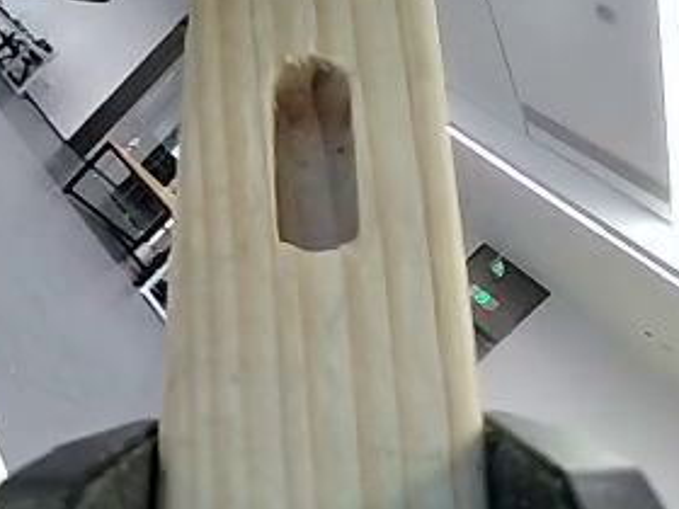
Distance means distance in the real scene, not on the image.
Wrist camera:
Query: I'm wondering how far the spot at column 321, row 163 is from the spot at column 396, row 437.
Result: Roughly 0.046 m.
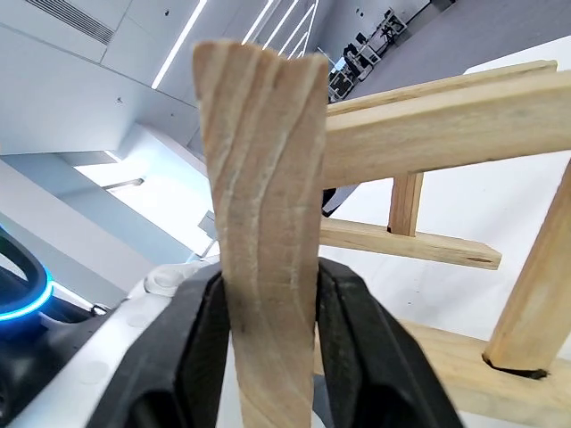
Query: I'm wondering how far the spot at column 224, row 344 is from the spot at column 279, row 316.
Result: Roughly 0.019 m.
